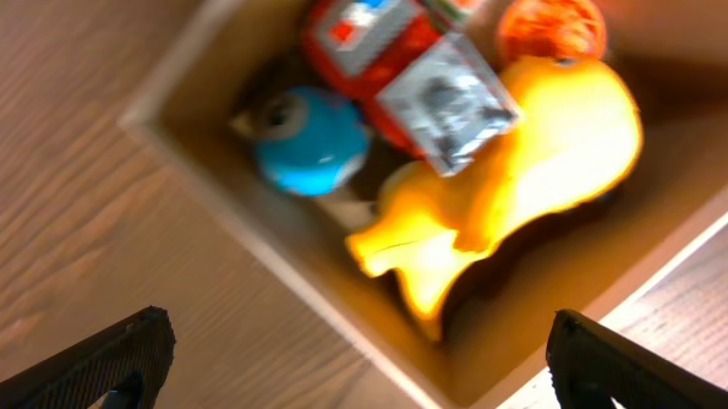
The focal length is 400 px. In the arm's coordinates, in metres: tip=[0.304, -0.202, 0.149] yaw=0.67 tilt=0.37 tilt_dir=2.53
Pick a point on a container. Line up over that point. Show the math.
Container: at (586, 270)
Spot straight below the gripper: (375, 238)
Offset right in the picture ≈ 0.093 m
Offset up in the picture ≈ -0.008 m
Picture right, in the arm's axes = (cos(yaw), sin(yaw)) = (cos(0.67), sin(0.67)) = (0.784, 0.621)
Picture up, in the arm's axes = (-sin(yaw), cos(yaw)) = (-0.621, 0.784)
Move = offset right × picture right + offset up × picture up = 0.093 × (0.784, 0.621) + (-0.008) × (-0.621, 0.784) = (0.078, 0.051) m
Target = tip + move = (0.304, -0.202) + (0.078, 0.051) = (0.382, -0.151) m
Length of the move = √(0.078² + 0.051²) = 0.093 m
Lined up already (within 0.02 m)? 0.093 ≥ 0.02, so no
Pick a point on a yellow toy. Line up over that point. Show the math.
Yellow toy: at (553, 164)
Spot straight below the gripper: (375, 238)
Offset right in the picture ≈ 0.073 m
Offset up in the picture ≈ 0.037 m
Picture right, in the arm's axes = (cos(yaw), sin(yaw)) = (cos(0.67), sin(0.67)) = (0.784, 0.621)
Picture up, in the arm's axes = (-sin(yaw), cos(yaw)) = (-0.621, 0.784)
Move = offset right × picture right + offset up × picture up = 0.073 × (0.784, 0.621) + 0.037 × (-0.621, 0.784) = (0.034, 0.074) m
Target = tip + move = (0.304, -0.202) + (0.034, 0.074) = (0.338, -0.128) m
Length of the move = √(0.034² + 0.074²) = 0.081 m
Lined up already (within 0.02 m)? 0.081 ≥ 0.02, so no
